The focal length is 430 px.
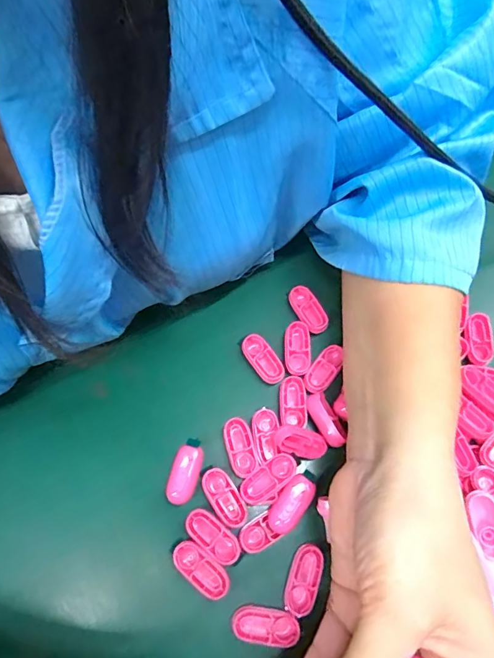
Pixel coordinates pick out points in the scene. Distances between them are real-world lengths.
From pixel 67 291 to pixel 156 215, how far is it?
5.3 cm

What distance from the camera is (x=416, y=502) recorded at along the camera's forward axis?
0.155 metres

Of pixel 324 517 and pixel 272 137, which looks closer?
pixel 272 137

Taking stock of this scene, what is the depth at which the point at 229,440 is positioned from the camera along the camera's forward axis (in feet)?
0.811

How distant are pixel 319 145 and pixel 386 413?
133 mm

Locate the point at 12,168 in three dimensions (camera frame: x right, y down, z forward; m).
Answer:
(-0.106, -0.072, 0.197)

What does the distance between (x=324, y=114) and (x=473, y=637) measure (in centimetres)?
21.7

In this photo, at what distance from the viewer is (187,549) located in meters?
0.224

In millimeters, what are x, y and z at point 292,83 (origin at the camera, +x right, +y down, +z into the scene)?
(20, -106, 190)

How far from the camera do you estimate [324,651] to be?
0.173 meters

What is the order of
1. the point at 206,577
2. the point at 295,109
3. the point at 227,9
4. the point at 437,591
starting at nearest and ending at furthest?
the point at 437,591, the point at 227,9, the point at 295,109, the point at 206,577

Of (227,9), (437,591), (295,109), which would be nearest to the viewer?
(437,591)

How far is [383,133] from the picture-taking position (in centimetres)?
22.5

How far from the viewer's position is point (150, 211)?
195 mm

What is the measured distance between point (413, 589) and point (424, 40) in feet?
0.806

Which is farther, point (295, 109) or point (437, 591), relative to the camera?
point (295, 109)

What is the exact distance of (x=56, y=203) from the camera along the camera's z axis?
16.6cm

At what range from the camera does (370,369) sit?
0.212 meters

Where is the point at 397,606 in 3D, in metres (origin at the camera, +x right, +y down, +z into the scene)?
(0.050, 0.093, 0.139)

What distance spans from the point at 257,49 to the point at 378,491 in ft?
0.604

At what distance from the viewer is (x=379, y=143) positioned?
0.230m

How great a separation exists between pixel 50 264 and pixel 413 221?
0.569ft
